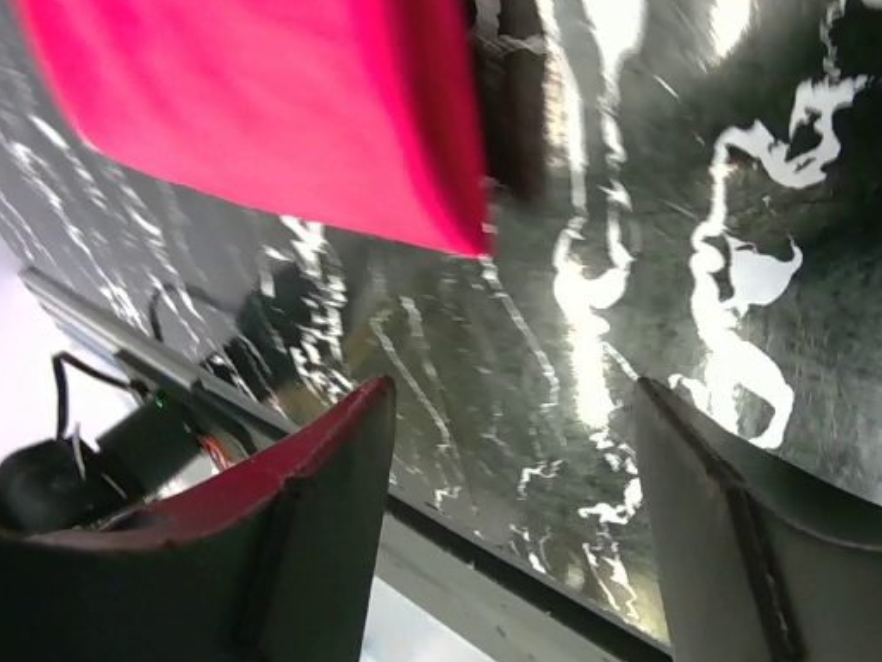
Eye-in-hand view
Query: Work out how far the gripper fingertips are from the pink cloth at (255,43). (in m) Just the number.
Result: 0.097
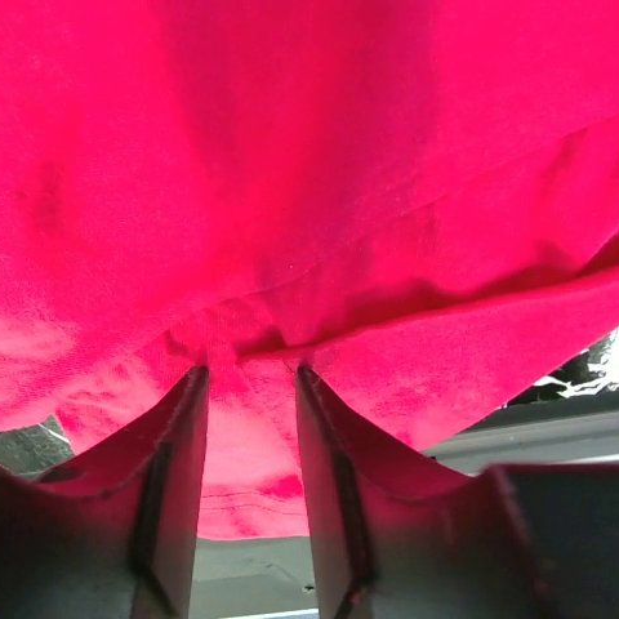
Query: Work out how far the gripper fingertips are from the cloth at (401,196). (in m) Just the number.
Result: 0.069
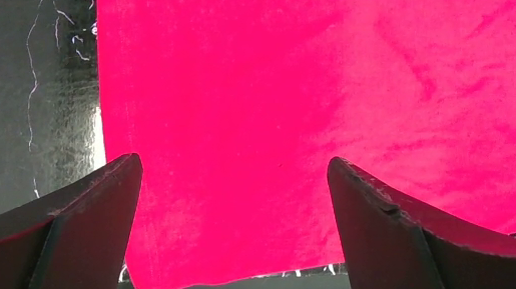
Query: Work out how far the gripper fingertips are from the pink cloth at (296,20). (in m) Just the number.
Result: 0.237
